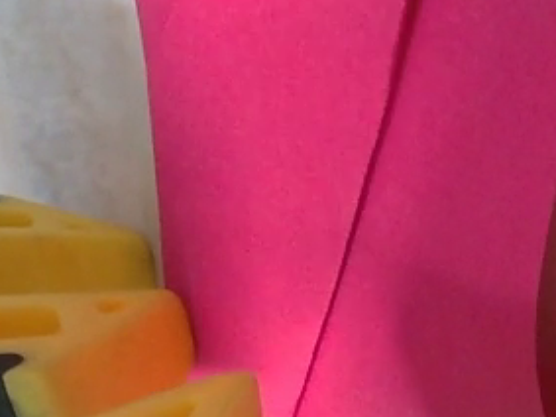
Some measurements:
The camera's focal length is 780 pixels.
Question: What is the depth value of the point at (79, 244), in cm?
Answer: The camera is 15.7 cm from the point at (79, 244).

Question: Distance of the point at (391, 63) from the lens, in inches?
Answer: It's about 3.7 in away.

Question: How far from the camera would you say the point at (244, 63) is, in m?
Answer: Estimated at 0.114 m.

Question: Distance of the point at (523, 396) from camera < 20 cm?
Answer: Yes

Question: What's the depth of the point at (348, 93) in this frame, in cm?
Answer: Close to 10.0 cm.

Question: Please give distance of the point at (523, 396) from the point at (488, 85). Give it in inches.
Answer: Roughly 1.5 in.

